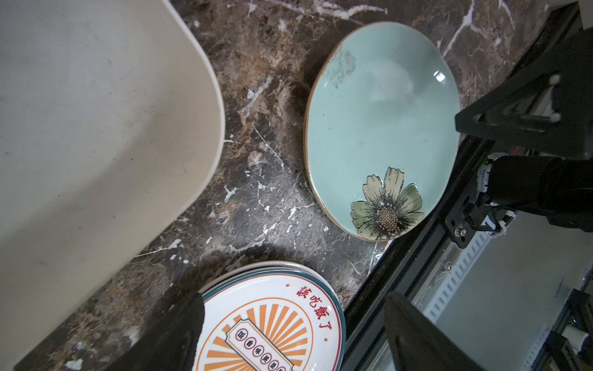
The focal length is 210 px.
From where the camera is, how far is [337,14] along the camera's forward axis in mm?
196

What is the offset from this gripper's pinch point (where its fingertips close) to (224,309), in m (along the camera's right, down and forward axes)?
(-0.059, 0.049, 0.085)

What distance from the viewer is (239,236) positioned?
0.622 ft

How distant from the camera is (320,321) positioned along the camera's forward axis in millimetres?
215

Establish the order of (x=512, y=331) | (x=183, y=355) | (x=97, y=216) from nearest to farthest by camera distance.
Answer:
1. (x=183, y=355)
2. (x=97, y=216)
3. (x=512, y=331)

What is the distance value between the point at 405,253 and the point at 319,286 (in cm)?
13.9

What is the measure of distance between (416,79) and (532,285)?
0.48m

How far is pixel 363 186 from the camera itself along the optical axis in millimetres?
222

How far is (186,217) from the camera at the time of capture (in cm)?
17.1

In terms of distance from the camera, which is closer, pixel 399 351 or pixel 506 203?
pixel 399 351

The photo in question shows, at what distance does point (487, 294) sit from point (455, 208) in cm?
19.8

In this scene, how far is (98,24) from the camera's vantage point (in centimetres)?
13.4

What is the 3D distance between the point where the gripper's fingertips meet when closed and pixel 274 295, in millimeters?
111

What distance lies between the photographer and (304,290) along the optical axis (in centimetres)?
20.0

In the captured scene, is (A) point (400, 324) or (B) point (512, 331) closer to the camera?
(A) point (400, 324)

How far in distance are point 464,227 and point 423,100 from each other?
0.18m

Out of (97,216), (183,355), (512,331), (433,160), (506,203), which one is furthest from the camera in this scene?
(512,331)

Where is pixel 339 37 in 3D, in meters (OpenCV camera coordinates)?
(0.044, -0.133, 0.200)

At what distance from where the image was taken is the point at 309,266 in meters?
0.22

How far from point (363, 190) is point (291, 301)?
12.8 cm

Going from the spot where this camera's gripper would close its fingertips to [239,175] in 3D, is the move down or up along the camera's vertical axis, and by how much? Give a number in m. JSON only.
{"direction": "up", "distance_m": 0.059}

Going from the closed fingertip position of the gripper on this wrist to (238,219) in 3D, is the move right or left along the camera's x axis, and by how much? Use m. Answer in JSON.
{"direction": "left", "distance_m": 0.048}

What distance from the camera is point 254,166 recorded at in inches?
7.30

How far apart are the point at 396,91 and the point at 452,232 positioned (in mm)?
193

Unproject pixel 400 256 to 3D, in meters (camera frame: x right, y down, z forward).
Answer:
(0.138, 0.085, 0.269)

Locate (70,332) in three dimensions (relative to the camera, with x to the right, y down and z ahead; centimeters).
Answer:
(-16.5, 10.1, 15.3)
